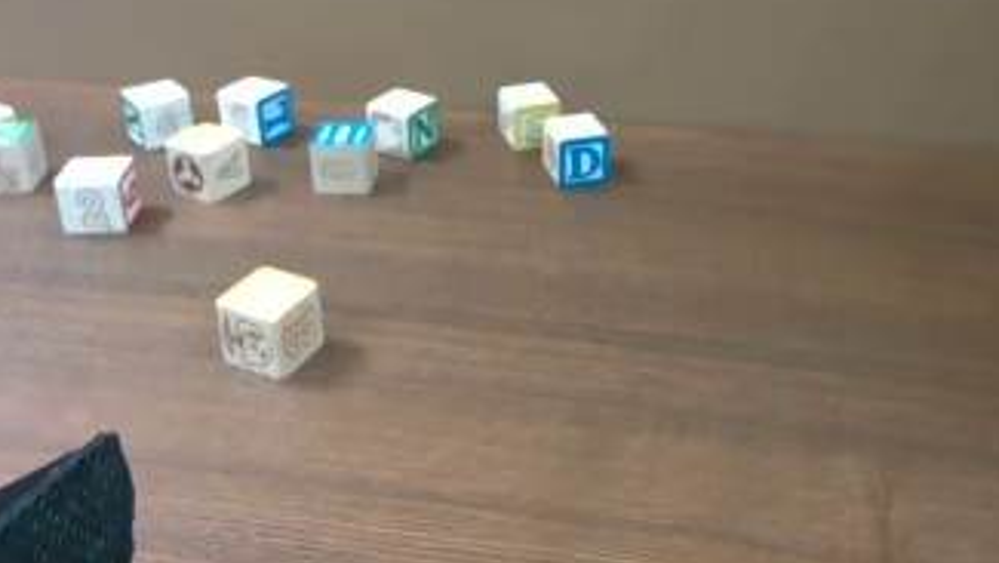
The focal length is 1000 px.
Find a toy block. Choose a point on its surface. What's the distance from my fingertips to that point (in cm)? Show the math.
Where the fingertips would meet: pixel (612, 502), depth ~ 9.5 cm
Toy block: pixel (268, 321), depth ~ 38.9 cm
Ahead = object depth - fingertip depth = 38.9 - 9.5 = 29.4 cm
Right of the fingertips ~ -13.5 cm
Down from the fingertips ~ 3.8 cm
Distance = sqrt(ahead**2 + right**2 + down**2) = sqrt(29.4**2 + (-13.5)**2 + 3.8**2) = 32.6 cm
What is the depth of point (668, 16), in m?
0.616
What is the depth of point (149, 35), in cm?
66.5
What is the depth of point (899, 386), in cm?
40.8
